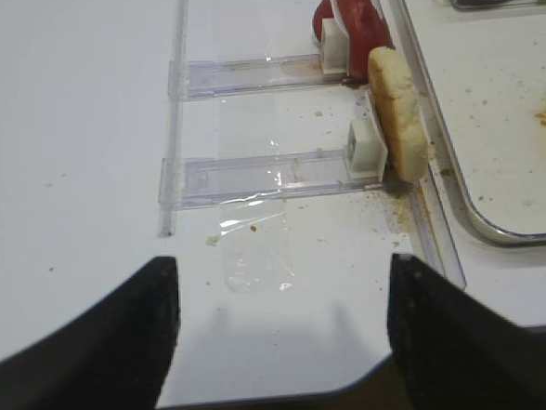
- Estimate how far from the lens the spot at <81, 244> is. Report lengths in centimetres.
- 25.2 cm.
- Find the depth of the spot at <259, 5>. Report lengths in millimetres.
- 344 mm.
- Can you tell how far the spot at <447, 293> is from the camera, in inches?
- 3.7 in.
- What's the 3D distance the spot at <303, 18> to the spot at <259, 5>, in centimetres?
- 3.8 cm.
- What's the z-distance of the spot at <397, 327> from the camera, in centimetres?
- 11.4 cm.
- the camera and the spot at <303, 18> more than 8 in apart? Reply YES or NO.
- YES.
